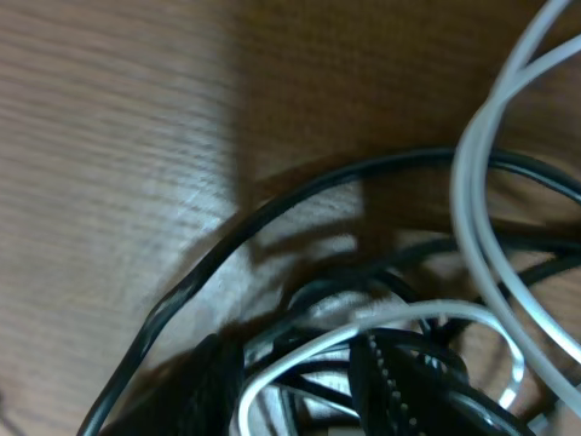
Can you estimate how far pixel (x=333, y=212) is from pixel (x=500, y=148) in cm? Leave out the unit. 4.3
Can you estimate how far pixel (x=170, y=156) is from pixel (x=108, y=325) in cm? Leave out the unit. 6.1
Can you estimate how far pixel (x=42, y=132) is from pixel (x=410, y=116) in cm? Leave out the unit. 9.2
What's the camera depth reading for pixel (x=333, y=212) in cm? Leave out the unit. 10.2
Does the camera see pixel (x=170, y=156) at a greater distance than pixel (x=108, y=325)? No.
